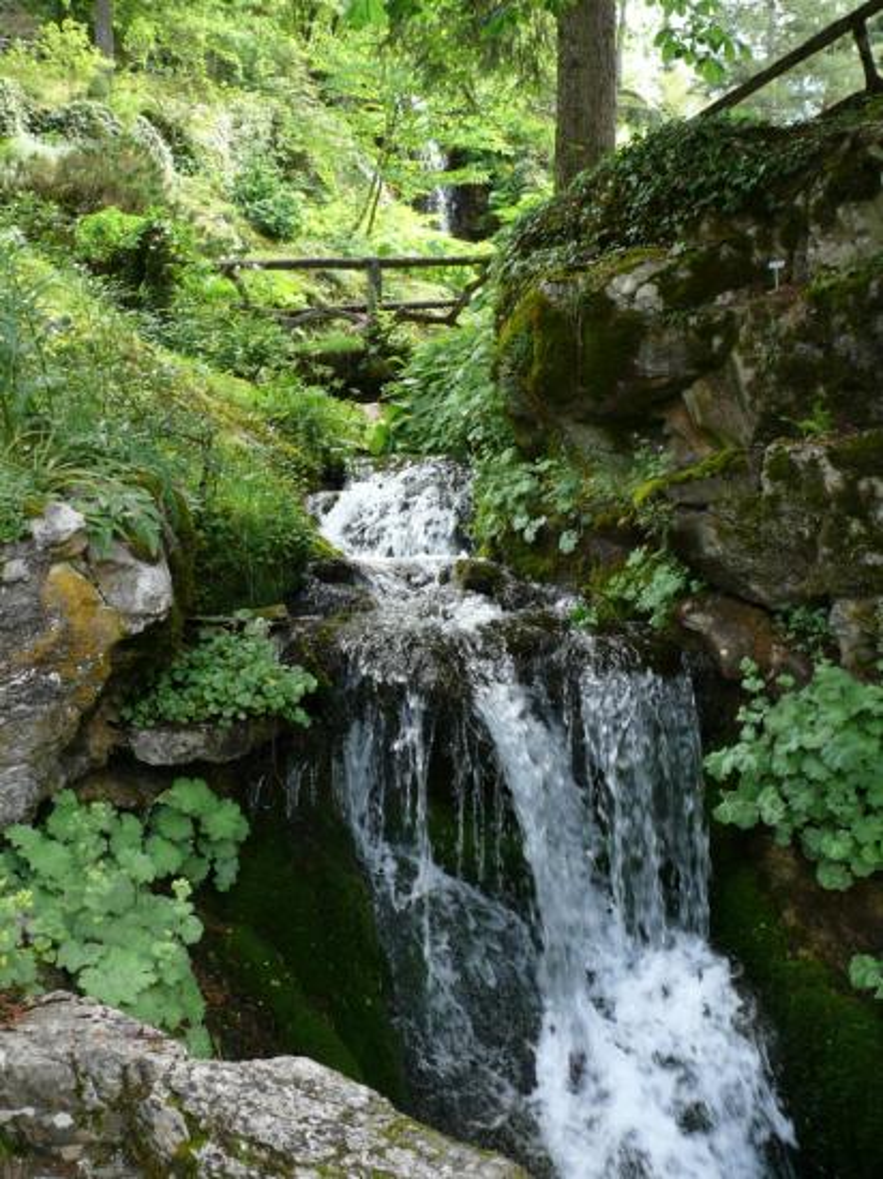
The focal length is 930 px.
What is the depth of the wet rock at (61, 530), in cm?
438.3
